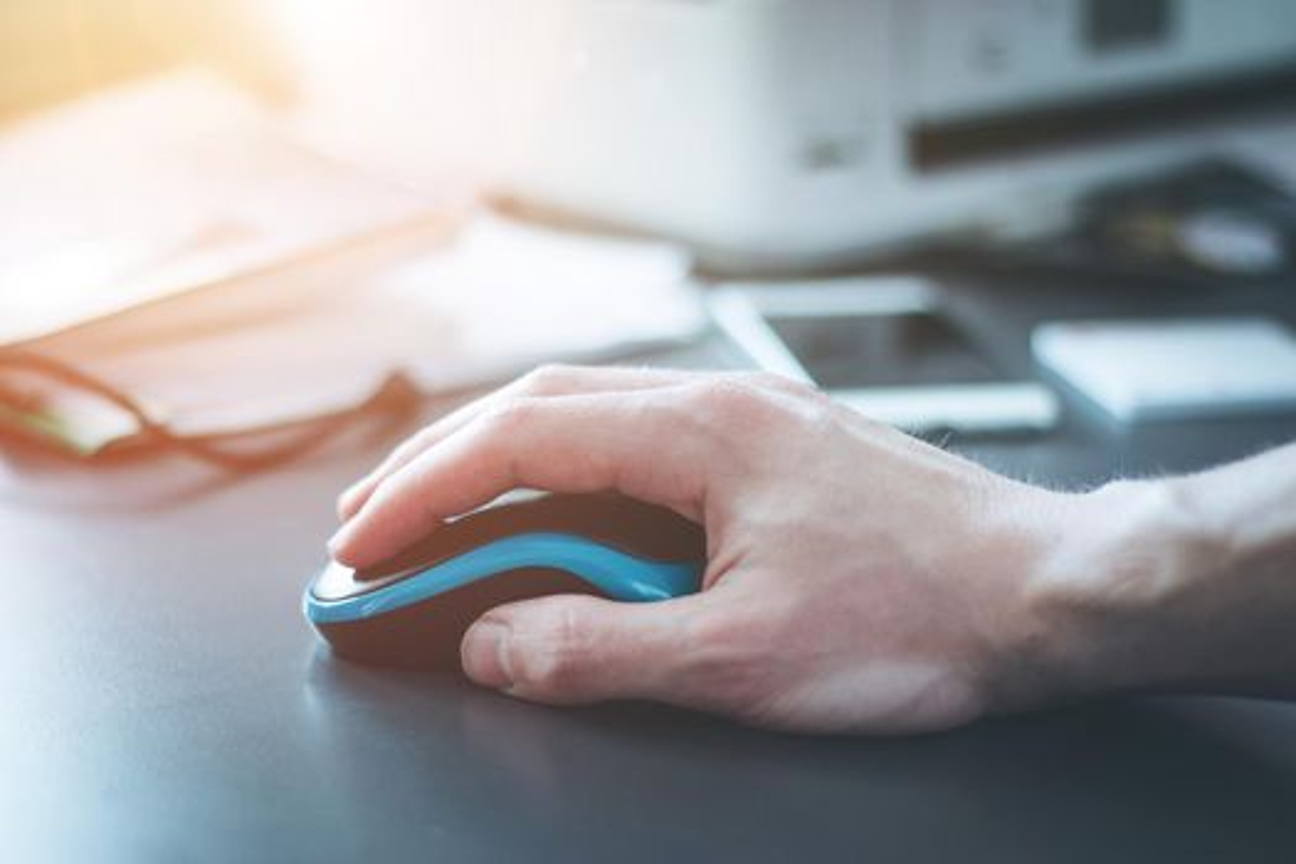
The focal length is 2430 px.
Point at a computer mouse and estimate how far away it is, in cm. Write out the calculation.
Pixel: (502, 573)
Edges: (309, 618), (699, 529)
Size in the image = sqrt((699 - 309)^2 + (618 - 529)^2) = 400 px
True size ≈ 9.1 cm
Depth = focal length * true size / size in the image = 2430 * 9.1 / 400 = 55.3 cm
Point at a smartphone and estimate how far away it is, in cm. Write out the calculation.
Pixel: (882, 354)
Edges: (712, 294), (1057, 413)
Size in the image = sqrt((1057 - 712)^2 + (413 - 294)^2) = 365 px
True size ≈ 11.3 cm
Depth = focal length * true size / size in the image = 2430 * 11.3 / 365 = 75.2 cm
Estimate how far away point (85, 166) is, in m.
0.829
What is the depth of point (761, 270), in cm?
87.3
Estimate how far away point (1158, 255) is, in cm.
84.7
